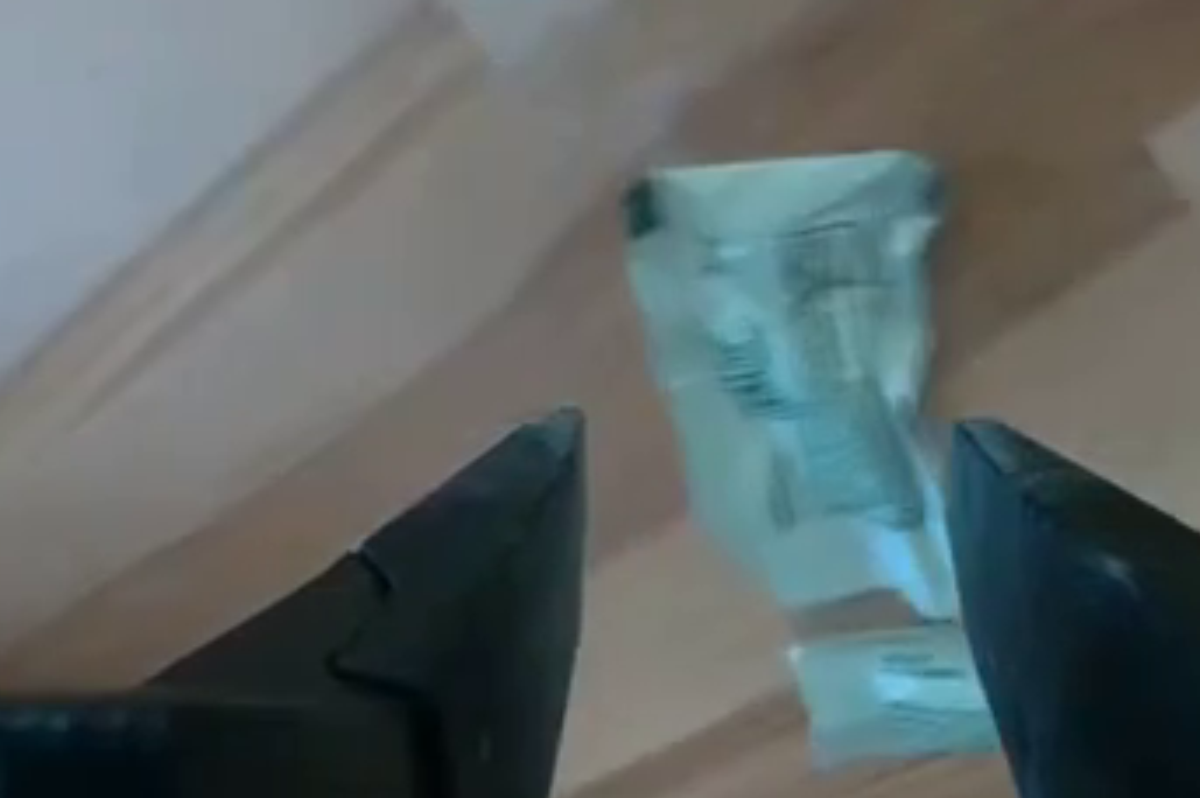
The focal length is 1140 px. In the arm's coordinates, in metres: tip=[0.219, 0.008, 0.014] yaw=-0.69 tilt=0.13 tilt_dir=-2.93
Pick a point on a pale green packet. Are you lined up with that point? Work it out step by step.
Pale green packet: at (778, 257)
Spot straight below the gripper: (784, 368)
Error right in the picture ≈ -0.001 m
Error up in the picture ≈ 0.014 m
Picture right, in the arm's axes = (cos(yaw), sin(yaw)) = (cos(-0.69), sin(-0.69)) = (0.771, -0.637)
Picture up, in the arm's axes = (-sin(yaw), cos(yaw)) = (0.637, 0.771)
Move = error right · picture right + error up · picture up = -0.001 · (0.771, -0.637) + 0.014 · (0.637, 0.771) = (0.008, 0.011) m
Goal = tip + move = (0.219, 0.008) + (0.008, 0.011) = (0.227, 0.019) m
Length of the move = √(0.008² + 0.011²) = 0.014 m
Lined up (within 0.02 m)? 0.014 < 0.02, so yes
